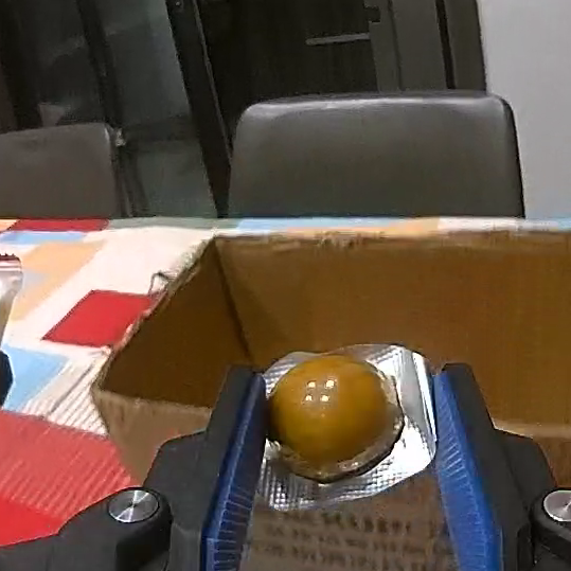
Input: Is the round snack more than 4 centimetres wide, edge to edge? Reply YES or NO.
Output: NO
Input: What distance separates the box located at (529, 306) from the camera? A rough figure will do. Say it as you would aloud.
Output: thirty-six centimetres
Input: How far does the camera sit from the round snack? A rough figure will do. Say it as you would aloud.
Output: twelve centimetres
